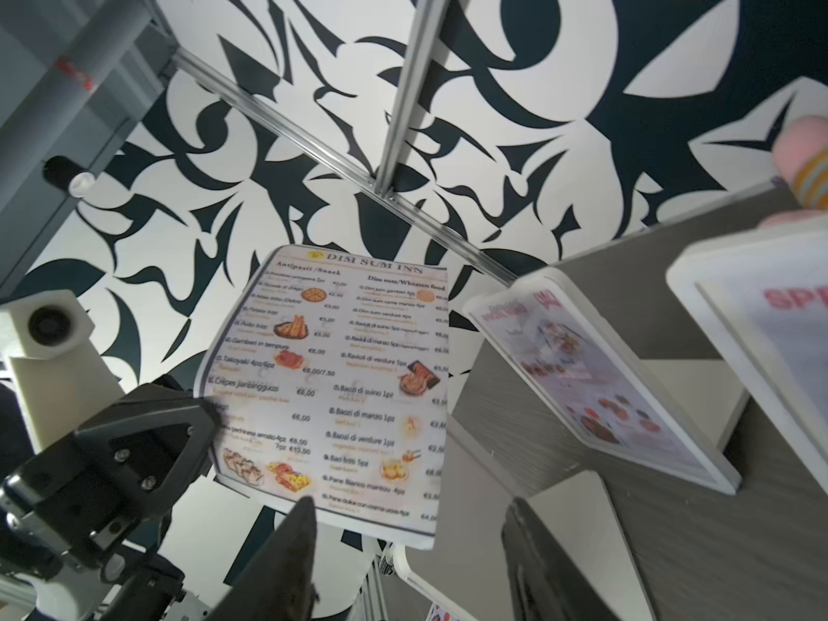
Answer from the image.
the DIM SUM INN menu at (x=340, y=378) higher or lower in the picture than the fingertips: higher
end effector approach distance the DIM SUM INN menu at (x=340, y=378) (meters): 0.10
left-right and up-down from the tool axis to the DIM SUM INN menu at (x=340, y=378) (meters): 0.05 to the left, then 0.03 down
